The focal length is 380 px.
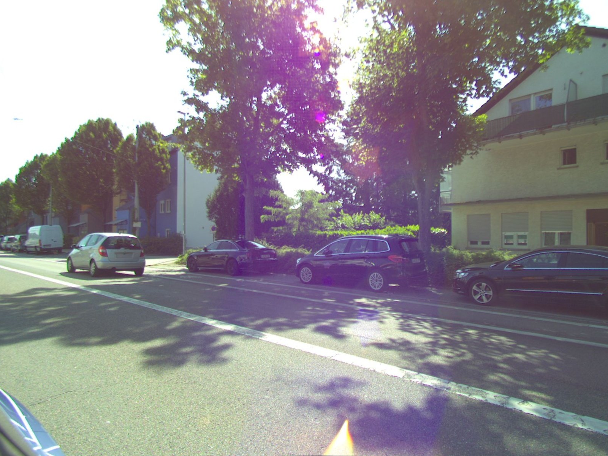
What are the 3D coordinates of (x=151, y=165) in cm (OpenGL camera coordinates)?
(-1252, 498, -3184)

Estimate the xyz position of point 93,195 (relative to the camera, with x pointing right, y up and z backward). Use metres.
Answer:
(-22.23, 3.37, -41.24)

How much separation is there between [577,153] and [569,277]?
14.0 metres

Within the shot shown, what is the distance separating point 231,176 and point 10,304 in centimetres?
1497

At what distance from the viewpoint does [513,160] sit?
17852 millimetres

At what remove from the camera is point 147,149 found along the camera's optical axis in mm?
32083

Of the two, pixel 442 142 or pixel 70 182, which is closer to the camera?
pixel 442 142

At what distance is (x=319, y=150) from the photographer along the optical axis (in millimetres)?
19076

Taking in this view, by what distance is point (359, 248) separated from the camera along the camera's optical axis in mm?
11655

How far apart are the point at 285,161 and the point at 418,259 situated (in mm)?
10456

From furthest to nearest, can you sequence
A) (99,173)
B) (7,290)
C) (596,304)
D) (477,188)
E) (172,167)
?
(99,173) > (172,167) > (477,188) > (7,290) > (596,304)

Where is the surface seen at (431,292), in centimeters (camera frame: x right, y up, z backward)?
(370, -181, -1087)

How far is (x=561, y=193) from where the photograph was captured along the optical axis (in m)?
16.2

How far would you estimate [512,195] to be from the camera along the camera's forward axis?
17861 millimetres

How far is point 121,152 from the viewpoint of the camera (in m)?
33.4

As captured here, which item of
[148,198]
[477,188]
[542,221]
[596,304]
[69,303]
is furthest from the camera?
[148,198]

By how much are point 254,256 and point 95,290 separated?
5.93 meters

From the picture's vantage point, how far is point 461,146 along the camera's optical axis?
469 inches

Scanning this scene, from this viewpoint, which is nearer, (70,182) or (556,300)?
(556,300)

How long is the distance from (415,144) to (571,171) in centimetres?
883

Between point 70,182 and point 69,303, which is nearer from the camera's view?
point 69,303

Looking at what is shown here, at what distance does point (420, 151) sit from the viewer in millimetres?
12327

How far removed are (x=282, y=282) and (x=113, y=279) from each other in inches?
217
